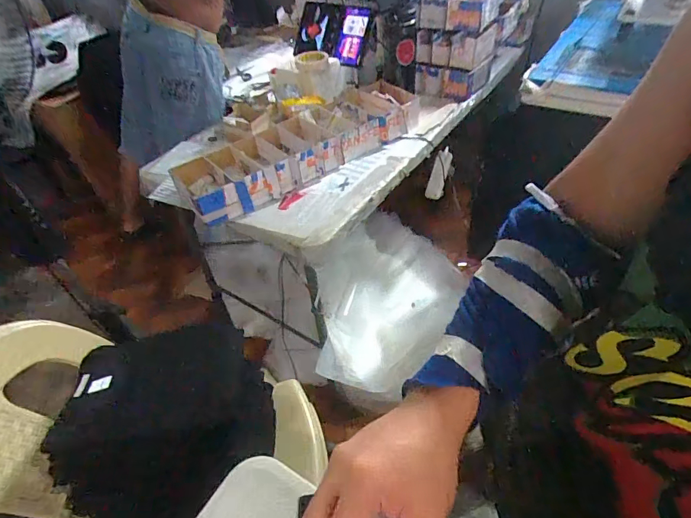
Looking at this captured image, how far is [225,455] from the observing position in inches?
33.94

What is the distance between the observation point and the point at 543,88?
0.82 meters

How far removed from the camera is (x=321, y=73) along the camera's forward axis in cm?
118.6

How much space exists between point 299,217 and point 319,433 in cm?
48.0

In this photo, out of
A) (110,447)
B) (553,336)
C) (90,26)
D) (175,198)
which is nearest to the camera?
(553,336)

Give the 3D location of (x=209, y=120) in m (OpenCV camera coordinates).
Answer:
(-0.485, -0.495, 1.467)

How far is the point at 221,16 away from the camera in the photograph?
68.86 inches

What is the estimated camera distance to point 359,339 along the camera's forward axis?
1.22 m

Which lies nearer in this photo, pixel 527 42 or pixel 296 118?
pixel 296 118

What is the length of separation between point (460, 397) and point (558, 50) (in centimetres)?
92.9

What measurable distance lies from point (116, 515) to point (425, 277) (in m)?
1.02

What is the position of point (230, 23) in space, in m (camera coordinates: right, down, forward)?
(-0.507, -1.038, 1.809)

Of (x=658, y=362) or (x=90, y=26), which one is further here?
(x=90, y=26)

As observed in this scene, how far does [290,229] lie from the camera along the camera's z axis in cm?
82.4

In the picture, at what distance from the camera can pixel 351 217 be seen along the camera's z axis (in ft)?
2.85

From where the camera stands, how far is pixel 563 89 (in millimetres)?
802

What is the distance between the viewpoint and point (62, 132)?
2.10m

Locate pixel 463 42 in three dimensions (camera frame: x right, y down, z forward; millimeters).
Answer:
(314, -574, 1091)

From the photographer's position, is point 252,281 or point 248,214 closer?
point 248,214

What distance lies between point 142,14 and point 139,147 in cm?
58.1

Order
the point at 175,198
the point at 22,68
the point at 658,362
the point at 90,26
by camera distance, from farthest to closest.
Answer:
the point at 90,26, the point at 22,68, the point at 175,198, the point at 658,362

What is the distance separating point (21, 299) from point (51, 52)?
67.26 inches

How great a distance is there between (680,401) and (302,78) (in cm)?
119.5
